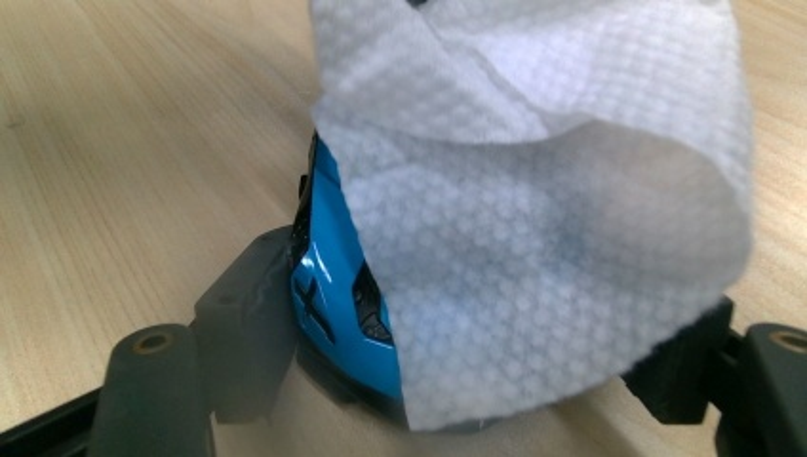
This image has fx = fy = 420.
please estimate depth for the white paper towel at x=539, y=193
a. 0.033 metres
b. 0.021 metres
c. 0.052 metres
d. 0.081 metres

d

